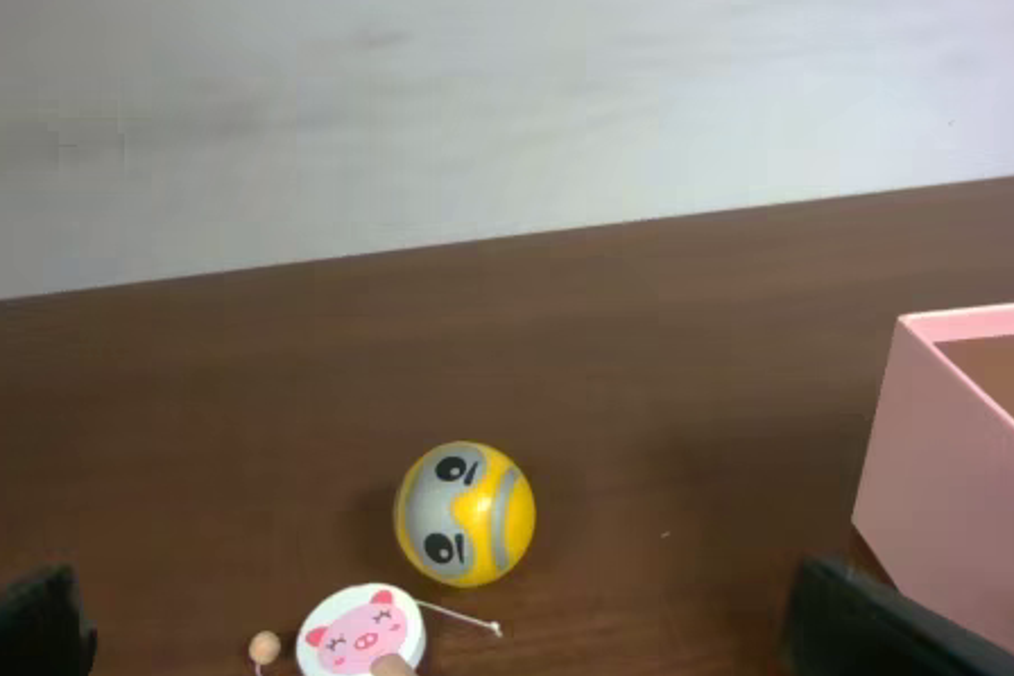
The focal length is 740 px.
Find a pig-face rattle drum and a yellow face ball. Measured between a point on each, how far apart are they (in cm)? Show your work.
Pig-face rattle drum: at (363, 634), depth ≈ 28.4 cm
Yellow face ball: at (465, 514), depth ≈ 27.9 cm
Gap across the image ≈ 6.2 cm
Depth gap = 28.4 − 27.9 = 0.5 cm
Total distance = √(gap across the image² + depth gap²) = √(6.2² + 0.5²) = 6.2 cm
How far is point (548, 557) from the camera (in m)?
0.320
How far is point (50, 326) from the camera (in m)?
0.595
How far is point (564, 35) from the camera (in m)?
0.557
